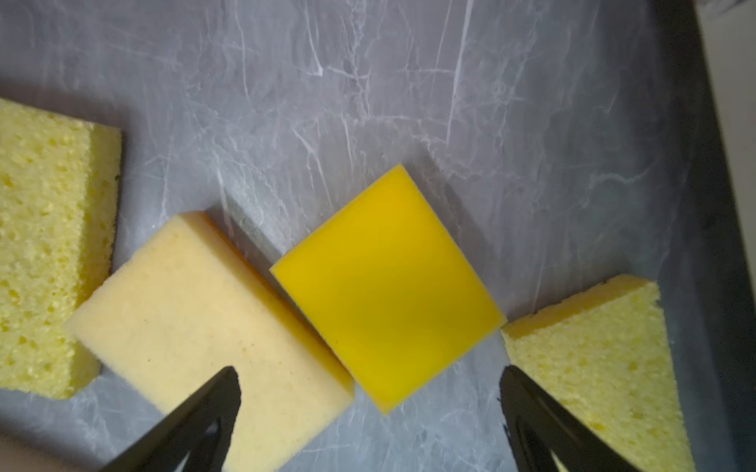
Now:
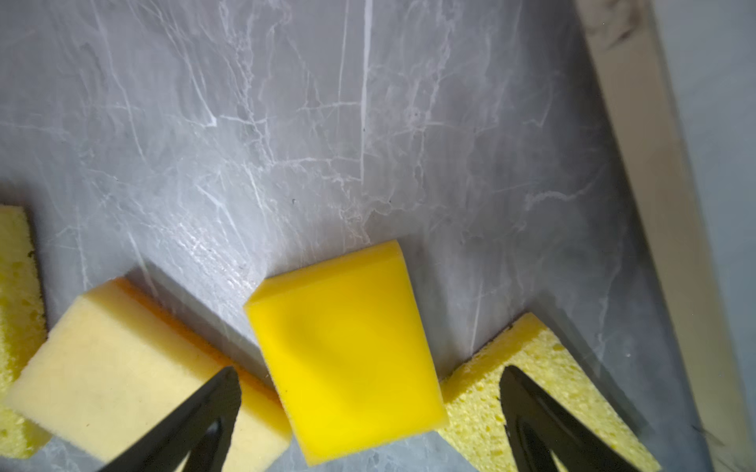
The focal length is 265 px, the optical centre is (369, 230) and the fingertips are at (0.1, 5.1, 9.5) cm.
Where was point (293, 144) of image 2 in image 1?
[390, 102]
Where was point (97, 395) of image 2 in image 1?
[167, 326]
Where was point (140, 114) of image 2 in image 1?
[253, 56]
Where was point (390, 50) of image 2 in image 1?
[485, 30]
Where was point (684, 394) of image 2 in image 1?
[722, 388]
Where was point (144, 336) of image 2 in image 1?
[228, 266]
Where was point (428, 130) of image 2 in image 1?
[511, 104]
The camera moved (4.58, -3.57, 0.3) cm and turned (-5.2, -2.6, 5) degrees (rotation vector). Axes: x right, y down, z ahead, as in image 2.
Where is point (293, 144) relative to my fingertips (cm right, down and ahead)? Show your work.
Same point in image 1: (390, 102)
Lens distortion: small
With the camera's turn undone = (390, 102) rotated by (5.2, 2.6, -5) degrees = (391, 68)
Shift in x = 391 − 293 = 98 px
Pixels from centre = 391 − 369 = 22 px
Depth = (focal length × move right − pixels from centre × move ahead) / shift = (265 × 4.58 − 22 × 0.3) / 98 = (1213.7 − 6.6) / 98 = 1207.1 / 98 = 12.3 cm
Right of the camera ≈ -3.5 cm
Down from the camera ≈ -3.7 cm
Offset = (right, down, depth) − fingertips = (-3.5, -3.7, 12.3) − (0.1, 5.1, 9.5) = (-3.6, -8.8, 2.8) cm
Is that point where the fingertips would close? no
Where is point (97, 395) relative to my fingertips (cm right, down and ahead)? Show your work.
Same point in image 1: (167, 326)
Lens distortion: small
With the camera's turn undone = (167, 326) rotated by (5.2, 2.6, -5) degrees = (198, 313)
Shift in x = 198 − 97 = 101 px
Pixels from centre = 198 − 369 = -171 px
Depth = (focal length × move right − pixels from centre × move ahead) / shift = (265 × 4.58 − (-171) × 0.3) / 101 = (1213.7 − (-51.3)) / 101 = 1265 / 101 = 12.5 cm
Right of the camera ≈ -12.9 cm
Down from the camera ≈ 7.3 cm
Offset = (right, down, depth) − fingertips = (-12.9, 7.3, 12.5) − (0.1, 5.1, 9.5) = (-13.0, 2.2, 3.0) cm
Is that point where the fingertips would close? no
